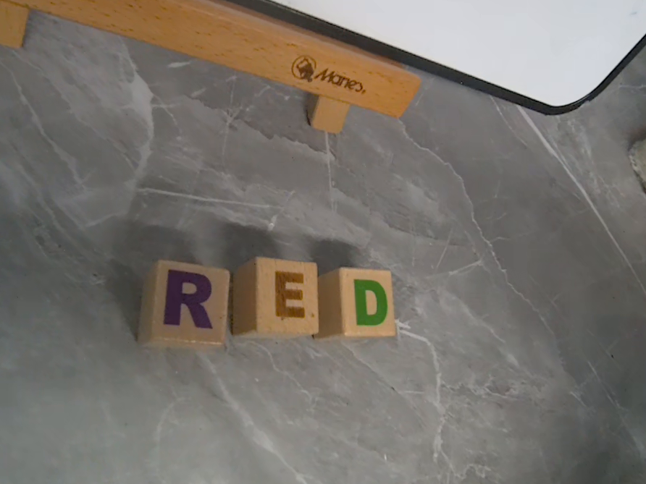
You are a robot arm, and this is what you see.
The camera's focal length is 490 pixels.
What is the direct line distance between the word located at (274, 302) and point (229, 60) (cm)? Just the number.
Answer:
9.4
Kindly provide the distance between point (167, 230) and point (421, 319). Report lengths in cm. Just the number.
Answer:
14.6
Guess how far point (590, 398) is from the lens. Report lengths in cm. Just the number.
Answer:
33.1
how far away is point (129, 359) from the camera in this shot
Report lengths in cm. Just the number.
Answer:
19.5
Of the two, the word located at (274, 302) and point (587, 16), which is closest to the camera?
Answer:
word located at (274, 302)
camera to point (167, 230) distance pls
Report lengths in cm. Just the number.
Answer:
21.6
